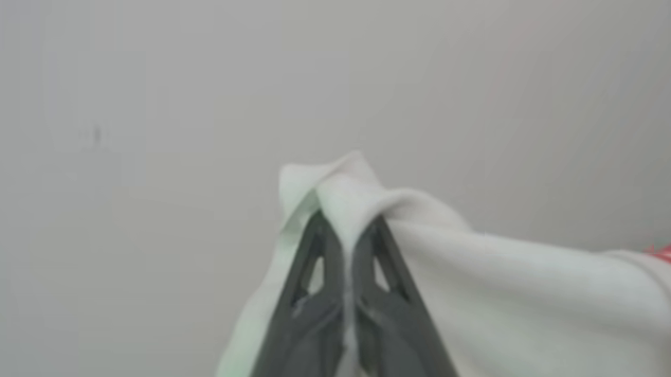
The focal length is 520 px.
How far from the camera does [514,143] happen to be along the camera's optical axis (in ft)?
1.480

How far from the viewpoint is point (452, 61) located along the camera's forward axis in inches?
15.58

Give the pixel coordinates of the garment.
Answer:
[550, 331]

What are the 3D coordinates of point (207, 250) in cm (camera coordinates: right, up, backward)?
(-11.1, -5.3, -45.7)

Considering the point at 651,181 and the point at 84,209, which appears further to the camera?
the point at 651,181

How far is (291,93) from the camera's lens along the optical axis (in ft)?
1.274

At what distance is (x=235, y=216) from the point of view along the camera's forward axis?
44.2cm

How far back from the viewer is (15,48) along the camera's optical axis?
336 millimetres

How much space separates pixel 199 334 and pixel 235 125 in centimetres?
22.7

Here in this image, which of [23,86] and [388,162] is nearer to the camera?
[23,86]

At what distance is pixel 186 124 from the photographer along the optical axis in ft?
1.269

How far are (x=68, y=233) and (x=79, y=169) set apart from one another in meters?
0.062

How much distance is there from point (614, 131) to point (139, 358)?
1.609ft

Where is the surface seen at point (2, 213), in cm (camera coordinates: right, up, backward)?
(-25.5, -1.9, -40.2)

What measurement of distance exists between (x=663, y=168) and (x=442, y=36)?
28.5 cm

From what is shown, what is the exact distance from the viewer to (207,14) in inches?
13.61

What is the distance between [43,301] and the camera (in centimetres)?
45.6
